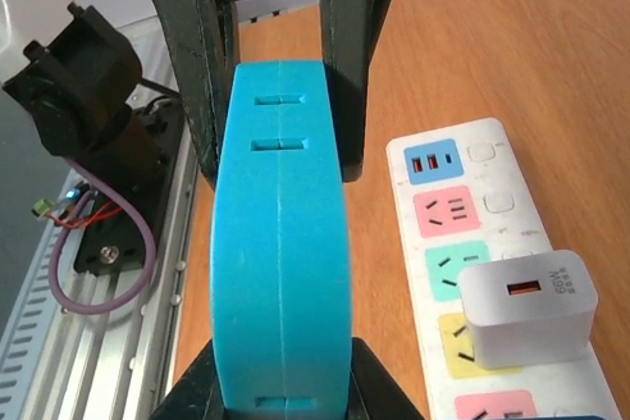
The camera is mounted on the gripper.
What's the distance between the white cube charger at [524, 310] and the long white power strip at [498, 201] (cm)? 10.8 centimetres
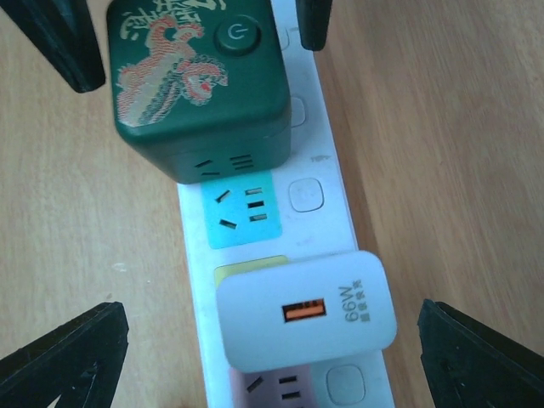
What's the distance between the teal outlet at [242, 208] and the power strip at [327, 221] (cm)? 3.9 centimetres
